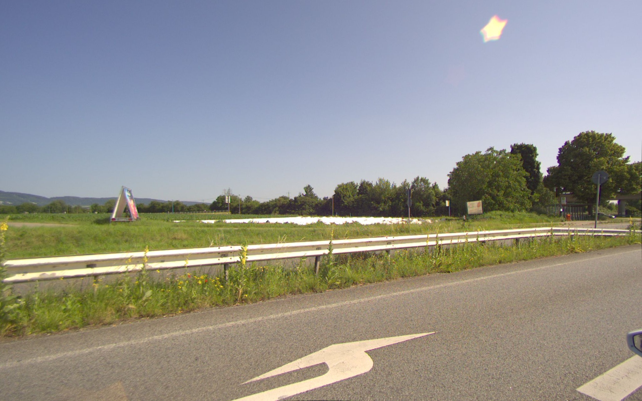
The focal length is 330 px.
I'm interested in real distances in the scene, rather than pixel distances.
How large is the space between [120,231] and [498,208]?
141 feet

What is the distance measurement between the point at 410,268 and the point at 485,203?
43.1m

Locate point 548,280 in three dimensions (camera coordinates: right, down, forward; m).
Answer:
(4.57, 1.51, 6.67)

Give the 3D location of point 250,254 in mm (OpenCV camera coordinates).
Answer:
(-1371, 930, 6212)

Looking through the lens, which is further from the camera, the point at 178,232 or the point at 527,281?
the point at 178,232

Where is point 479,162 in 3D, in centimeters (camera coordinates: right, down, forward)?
(2174, -542, 4596)

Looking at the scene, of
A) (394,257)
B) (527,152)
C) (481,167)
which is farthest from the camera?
(527,152)

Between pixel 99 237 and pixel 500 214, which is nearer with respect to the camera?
pixel 99 237

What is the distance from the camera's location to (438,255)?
8033mm

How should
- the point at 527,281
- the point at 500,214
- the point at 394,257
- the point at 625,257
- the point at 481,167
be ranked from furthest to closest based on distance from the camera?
the point at 481,167 → the point at 500,214 → the point at 625,257 → the point at 394,257 → the point at 527,281

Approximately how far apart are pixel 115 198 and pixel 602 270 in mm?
25482

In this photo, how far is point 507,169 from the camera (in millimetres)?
46963

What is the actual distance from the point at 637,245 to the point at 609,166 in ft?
173

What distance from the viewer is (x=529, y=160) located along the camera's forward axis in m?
55.8

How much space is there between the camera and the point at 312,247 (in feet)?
22.8

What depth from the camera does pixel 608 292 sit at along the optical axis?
18.6 ft

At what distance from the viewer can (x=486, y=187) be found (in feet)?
151

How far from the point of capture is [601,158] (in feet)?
168

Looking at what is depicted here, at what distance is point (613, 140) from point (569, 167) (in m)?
8.17

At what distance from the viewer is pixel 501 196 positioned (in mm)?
44887

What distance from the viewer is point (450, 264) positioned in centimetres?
791

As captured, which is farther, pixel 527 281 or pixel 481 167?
pixel 481 167

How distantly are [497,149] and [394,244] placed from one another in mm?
46543
